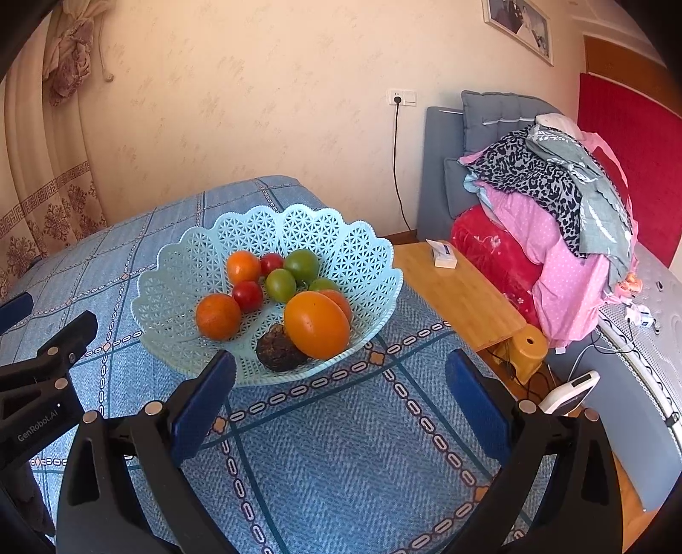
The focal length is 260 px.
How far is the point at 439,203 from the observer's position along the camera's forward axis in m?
1.358

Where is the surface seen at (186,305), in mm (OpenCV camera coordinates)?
(-136, 23, 206)

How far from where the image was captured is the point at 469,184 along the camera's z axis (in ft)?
3.799

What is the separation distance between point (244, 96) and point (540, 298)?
1.470 m

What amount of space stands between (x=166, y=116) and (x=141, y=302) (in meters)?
1.073

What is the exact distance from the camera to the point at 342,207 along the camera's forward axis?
1.354 m

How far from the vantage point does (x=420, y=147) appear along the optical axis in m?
1.304

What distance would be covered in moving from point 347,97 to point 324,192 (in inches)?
19.60

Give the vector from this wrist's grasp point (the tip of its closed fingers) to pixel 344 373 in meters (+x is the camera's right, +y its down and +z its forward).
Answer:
(0.004, 0.031, 0.052)

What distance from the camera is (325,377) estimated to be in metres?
0.177

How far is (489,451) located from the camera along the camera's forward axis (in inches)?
2.42

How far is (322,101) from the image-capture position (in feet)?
3.236

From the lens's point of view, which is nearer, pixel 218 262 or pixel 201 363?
pixel 201 363

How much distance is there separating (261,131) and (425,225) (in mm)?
1072

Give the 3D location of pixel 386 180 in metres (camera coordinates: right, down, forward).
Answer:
(0.268, -0.548, 1.360)

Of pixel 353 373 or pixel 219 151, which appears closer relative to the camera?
pixel 353 373

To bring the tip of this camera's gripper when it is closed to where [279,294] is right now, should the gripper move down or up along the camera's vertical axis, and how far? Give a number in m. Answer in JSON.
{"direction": "up", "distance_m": 0.024}

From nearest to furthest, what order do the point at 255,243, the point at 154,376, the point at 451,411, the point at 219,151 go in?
the point at 451,411, the point at 154,376, the point at 255,243, the point at 219,151

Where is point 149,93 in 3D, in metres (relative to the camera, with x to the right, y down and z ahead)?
(-0.771, -0.763, 0.652)

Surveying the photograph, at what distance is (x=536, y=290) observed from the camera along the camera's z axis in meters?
0.846

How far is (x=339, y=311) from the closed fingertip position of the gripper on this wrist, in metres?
0.031

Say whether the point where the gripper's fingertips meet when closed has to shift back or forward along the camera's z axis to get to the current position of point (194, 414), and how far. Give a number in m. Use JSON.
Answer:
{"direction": "back", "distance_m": 0.061}

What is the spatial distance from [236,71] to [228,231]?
993 mm

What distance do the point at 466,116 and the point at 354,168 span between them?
69.5 cm

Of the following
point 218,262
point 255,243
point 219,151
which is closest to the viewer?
point 218,262

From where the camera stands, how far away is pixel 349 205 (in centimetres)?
136.2

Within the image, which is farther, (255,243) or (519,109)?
(519,109)
